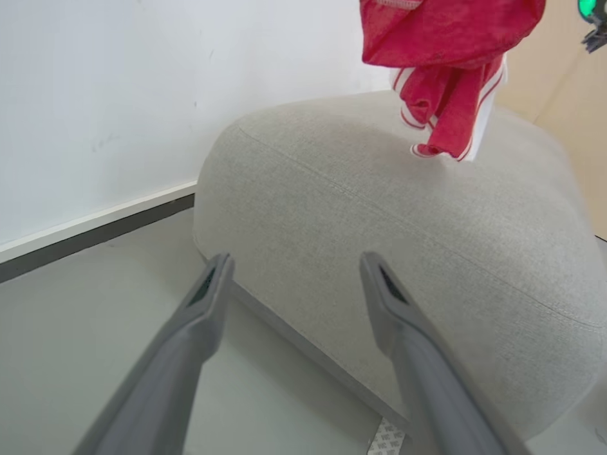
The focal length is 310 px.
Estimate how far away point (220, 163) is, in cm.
43.6
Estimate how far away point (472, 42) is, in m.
0.249
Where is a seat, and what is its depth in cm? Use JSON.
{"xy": [391, 248], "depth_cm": 33.8}
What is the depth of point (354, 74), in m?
1.077
